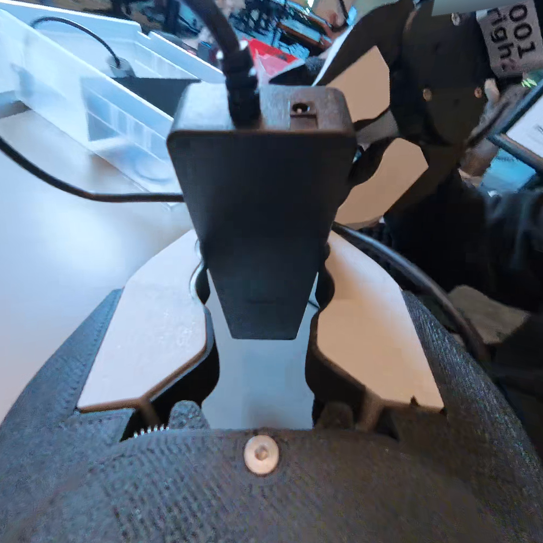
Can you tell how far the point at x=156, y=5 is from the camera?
About 3.677 m
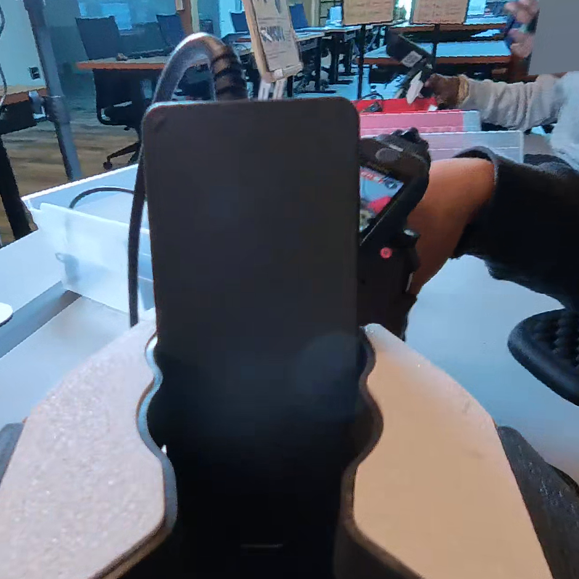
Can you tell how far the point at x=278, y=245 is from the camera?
About 0.108 m
